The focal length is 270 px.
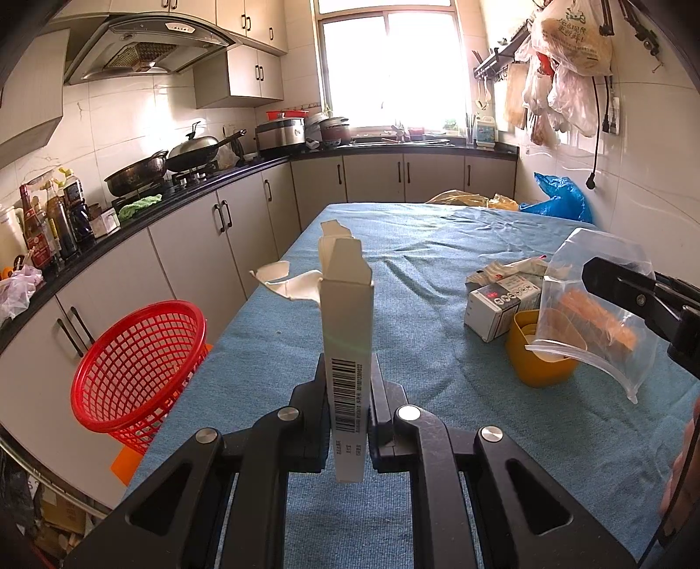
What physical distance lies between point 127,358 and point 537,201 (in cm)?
156.7

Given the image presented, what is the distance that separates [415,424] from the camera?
0.073m

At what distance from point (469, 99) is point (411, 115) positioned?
488mm

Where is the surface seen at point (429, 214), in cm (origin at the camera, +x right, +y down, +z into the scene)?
(16.0, -15.2, 50.5)

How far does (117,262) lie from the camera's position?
0.570 m

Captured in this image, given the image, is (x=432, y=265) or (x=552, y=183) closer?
(x=432, y=265)

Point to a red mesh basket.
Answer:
(136,372)

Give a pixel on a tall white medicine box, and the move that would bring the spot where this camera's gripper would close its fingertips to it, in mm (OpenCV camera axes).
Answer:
[346, 324], offset (0, -26, -60)

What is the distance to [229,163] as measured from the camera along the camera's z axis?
1.482 m

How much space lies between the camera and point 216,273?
41.33 inches

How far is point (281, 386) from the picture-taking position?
195 millimetres

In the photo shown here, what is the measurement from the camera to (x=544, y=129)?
0.802 metres

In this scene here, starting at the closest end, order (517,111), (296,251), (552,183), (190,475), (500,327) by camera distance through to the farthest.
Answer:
(190,475), (500,327), (296,251), (552,183), (517,111)

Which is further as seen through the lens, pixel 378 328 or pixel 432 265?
pixel 432 265

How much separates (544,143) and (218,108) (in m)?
2.051

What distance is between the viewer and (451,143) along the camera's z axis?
156.2cm

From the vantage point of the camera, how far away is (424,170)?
1.440 metres

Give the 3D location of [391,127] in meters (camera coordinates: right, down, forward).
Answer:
(0.320, -1.222, 1.726)

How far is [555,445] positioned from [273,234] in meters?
1.556
